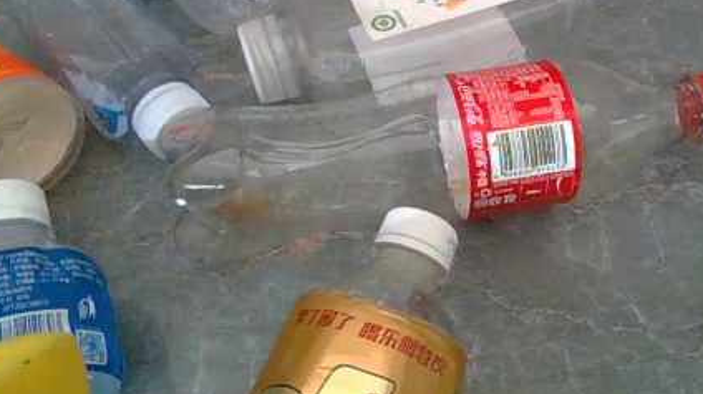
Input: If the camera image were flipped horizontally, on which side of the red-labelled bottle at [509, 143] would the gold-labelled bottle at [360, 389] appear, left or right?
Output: Right
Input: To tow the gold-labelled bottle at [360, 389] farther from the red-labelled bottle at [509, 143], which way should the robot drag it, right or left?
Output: Left
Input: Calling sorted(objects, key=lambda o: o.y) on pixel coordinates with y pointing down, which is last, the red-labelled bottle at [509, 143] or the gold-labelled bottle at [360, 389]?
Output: The gold-labelled bottle
